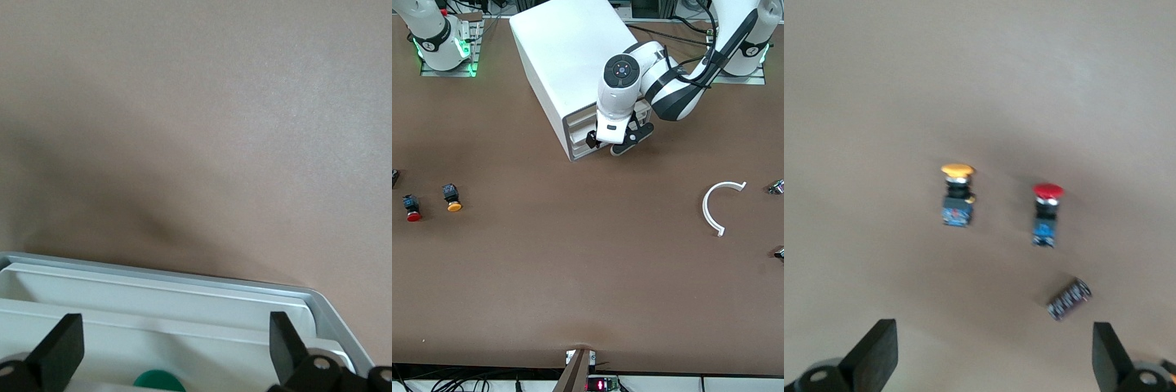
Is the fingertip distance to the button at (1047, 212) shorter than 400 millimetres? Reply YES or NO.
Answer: YES.
